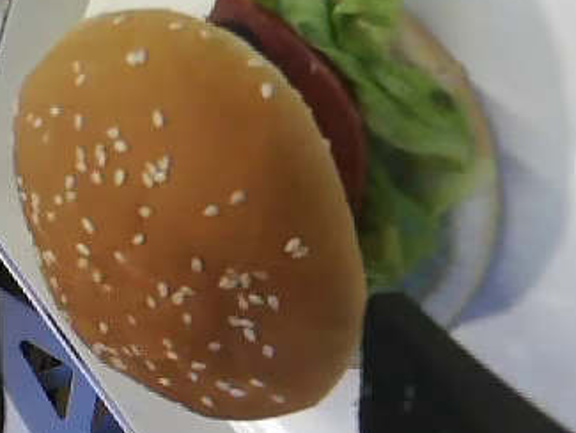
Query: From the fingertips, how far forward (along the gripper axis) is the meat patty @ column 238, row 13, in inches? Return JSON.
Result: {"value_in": 3.2}
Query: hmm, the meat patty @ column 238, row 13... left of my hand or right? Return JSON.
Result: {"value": "right"}
